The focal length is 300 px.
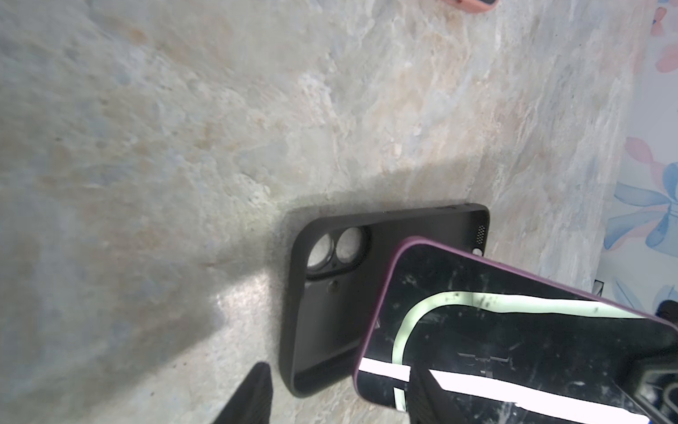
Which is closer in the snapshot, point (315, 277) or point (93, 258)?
point (93, 258)

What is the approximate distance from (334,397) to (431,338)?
2.51 inches

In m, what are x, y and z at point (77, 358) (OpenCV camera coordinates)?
(-0.073, 0.038, 0.084)

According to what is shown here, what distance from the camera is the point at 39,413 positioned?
8.1 cm

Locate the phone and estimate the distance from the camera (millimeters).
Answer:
(499, 348), 132 millimeters

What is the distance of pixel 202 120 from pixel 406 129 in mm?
94

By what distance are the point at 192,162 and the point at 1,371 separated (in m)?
0.066

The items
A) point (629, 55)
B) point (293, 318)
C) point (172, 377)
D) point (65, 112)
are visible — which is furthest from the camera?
point (629, 55)

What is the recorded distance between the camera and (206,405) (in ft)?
0.367

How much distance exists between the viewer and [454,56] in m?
0.157

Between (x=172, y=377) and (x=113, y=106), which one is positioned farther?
(x=172, y=377)

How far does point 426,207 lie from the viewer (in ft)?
0.559

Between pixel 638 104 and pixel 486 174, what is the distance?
48.1 cm

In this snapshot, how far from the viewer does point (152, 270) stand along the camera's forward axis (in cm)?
9.1

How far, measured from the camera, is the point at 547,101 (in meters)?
0.242

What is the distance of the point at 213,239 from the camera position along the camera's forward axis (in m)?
0.100

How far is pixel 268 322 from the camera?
12.1cm

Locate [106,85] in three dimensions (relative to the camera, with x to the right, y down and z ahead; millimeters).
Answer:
(-59, -30, 75)
